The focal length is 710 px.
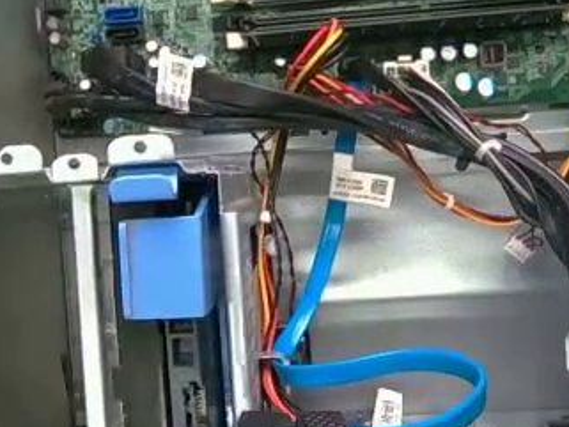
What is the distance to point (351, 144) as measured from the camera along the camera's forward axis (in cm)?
26.9

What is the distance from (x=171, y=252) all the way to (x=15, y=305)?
0.125 metres

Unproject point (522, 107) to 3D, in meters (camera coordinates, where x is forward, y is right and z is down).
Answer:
(0.314, 0.104, -0.047)

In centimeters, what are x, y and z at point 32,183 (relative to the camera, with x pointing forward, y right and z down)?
(19.4, -7.1, -0.8)

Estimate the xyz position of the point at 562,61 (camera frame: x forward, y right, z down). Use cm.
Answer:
(30.8, 12.0, -6.6)

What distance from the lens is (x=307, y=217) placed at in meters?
0.335

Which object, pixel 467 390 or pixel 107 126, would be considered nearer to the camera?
pixel 107 126

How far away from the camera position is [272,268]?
0.268 m

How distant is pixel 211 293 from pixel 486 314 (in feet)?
0.609

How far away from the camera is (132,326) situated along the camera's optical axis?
7.34 inches

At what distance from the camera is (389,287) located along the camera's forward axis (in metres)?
0.335

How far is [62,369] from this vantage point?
1.060 feet

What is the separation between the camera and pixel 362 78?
0.279m

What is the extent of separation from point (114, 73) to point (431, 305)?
18.0 centimetres

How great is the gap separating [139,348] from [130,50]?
0.159 m

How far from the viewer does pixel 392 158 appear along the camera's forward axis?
325 millimetres

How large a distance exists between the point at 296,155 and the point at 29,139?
121 mm

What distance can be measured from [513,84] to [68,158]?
207 millimetres

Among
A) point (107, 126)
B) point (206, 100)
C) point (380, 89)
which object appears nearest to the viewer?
point (206, 100)

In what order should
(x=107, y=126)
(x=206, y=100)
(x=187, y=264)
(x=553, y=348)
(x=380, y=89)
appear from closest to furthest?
(x=187, y=264) < (x=206, y=100) < (x=380, y=89) < (x=107, y=126) < (x=553, y=348)

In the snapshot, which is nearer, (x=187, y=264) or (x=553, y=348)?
(x=187, y=264)

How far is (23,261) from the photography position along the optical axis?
0.946ft
